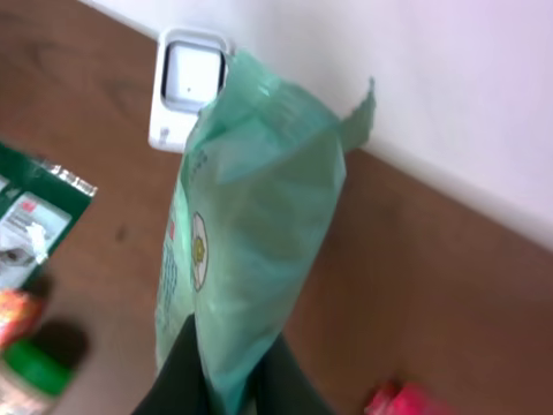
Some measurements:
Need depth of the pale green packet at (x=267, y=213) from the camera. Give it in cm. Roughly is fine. Roughly 7 centimeters from the viewpoint.
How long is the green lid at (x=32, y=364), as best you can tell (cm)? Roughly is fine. Estimated 6 centimeters.
